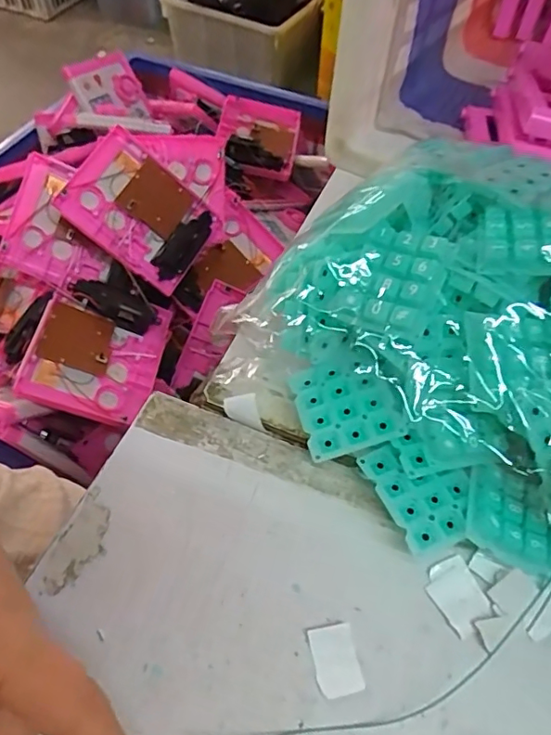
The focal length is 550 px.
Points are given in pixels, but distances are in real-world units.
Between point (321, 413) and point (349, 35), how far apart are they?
302mm

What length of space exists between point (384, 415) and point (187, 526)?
0.390 feet

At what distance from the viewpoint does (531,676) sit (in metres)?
0.252

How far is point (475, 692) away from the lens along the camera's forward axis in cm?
25.0

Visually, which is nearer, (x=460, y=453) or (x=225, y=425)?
(x=460, y=453)

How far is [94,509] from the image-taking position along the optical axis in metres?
0.296

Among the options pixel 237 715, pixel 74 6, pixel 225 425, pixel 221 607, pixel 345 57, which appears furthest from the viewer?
pixel 74 6

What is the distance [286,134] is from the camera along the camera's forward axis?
3.138 ft

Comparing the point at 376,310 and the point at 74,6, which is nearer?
the point at 376,310

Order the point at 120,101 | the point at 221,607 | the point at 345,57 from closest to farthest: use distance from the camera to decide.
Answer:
the point at 221,607 → the point at 345,57 → the point at 120,101

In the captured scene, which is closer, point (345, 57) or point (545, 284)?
point (545, 284)

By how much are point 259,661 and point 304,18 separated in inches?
68.40

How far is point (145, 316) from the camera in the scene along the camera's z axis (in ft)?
2.091

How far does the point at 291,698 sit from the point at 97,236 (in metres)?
0.523

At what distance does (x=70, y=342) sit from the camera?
607 mm

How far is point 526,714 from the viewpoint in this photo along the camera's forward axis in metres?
0.245

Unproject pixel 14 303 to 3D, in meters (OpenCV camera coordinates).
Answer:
(-0.344, -0.085, 0.727)

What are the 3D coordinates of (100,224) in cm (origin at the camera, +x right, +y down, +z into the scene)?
(-19.8, -16.3, 62.6)

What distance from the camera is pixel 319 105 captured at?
39.39 inches

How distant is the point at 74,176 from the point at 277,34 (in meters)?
1.276

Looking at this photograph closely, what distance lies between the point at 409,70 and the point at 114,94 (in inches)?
28.07

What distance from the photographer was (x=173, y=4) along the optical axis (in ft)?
5.655

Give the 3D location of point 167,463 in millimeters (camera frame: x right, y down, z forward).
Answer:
(-61, 54, 311)
